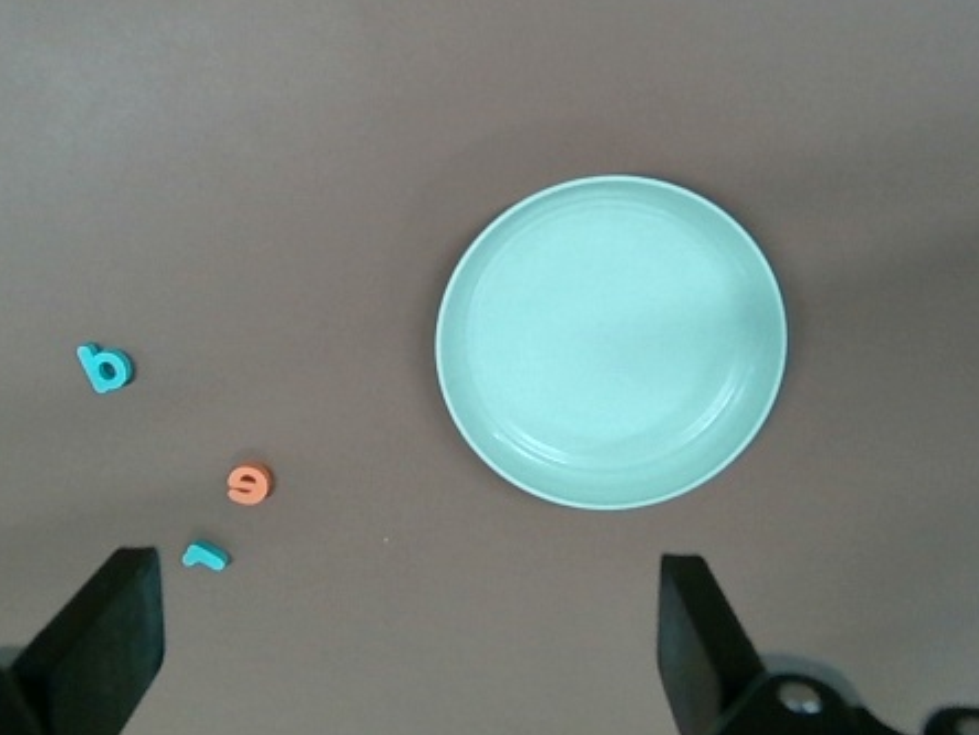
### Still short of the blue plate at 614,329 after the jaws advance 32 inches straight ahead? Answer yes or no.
no

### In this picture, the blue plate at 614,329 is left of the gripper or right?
right

